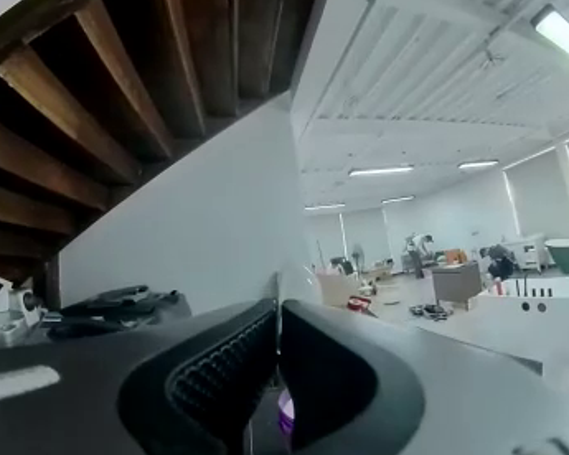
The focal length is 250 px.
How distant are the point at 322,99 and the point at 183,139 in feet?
3.57

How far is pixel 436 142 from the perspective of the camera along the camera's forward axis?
10.915 feet

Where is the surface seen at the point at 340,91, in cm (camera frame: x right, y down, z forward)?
(52.3, -122.9, 202.0)

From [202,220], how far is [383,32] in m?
1.81

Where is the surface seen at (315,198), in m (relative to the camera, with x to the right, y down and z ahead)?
(0.622, -0.563, 4.893)

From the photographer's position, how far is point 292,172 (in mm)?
1804

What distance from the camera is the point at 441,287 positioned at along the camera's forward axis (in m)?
4.00

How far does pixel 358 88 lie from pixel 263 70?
1.07m

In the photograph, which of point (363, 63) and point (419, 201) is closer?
point (363, 63)

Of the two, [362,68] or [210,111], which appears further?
[362,68]

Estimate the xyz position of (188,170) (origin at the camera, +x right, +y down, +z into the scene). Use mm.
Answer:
(-654, -373, 1598)

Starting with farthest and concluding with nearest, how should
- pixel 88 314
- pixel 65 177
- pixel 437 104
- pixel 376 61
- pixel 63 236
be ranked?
pixel 437 104 → pixel 376 61 → pixel 63 236 → pixel 65 177 → pixel 88 314

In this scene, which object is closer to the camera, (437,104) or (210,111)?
(210,111)

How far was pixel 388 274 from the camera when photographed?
5204 mm

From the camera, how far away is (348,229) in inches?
217.57

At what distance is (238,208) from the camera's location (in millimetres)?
1675

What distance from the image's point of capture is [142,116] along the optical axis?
1.00 m

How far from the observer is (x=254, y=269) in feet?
5.53

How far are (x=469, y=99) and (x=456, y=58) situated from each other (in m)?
0.93

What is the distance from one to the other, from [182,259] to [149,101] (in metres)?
0.98

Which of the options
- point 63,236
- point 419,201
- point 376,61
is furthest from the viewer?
point 419,201

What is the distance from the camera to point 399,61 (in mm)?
1626

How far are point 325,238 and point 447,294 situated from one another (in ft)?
8.83
